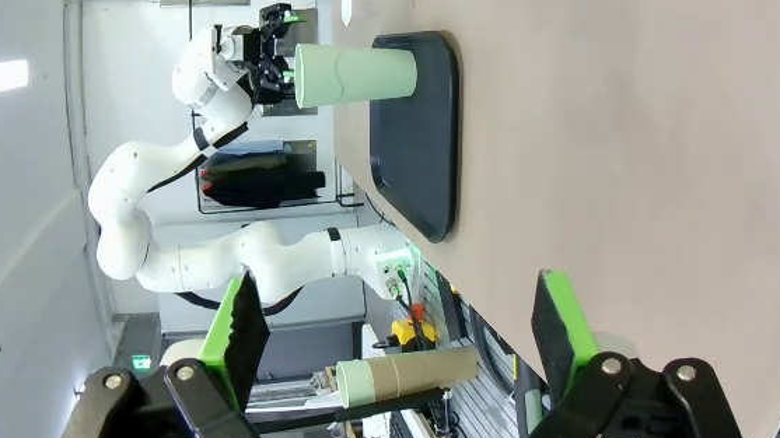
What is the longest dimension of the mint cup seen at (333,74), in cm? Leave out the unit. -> 16.4
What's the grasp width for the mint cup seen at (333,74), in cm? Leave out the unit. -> 6.8
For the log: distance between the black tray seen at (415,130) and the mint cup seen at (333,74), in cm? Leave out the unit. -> 14.1
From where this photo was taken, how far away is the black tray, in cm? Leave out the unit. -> 70.1
